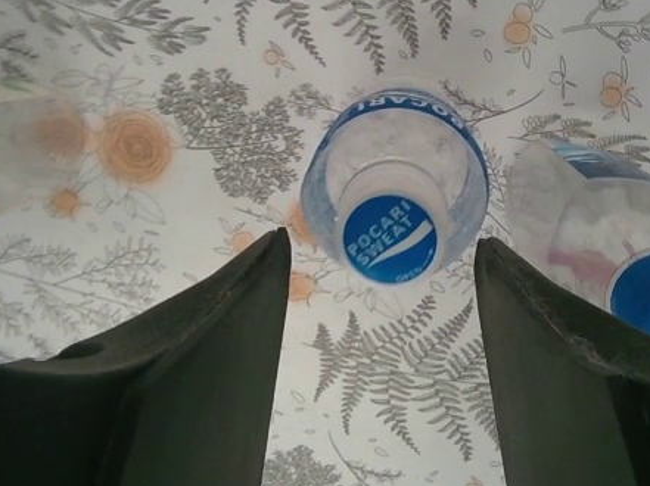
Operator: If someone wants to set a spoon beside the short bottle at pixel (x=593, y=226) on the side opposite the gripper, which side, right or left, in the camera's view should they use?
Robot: Right.
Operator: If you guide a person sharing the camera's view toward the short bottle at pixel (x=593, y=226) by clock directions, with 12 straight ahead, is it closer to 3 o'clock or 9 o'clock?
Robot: 3 o'clock.
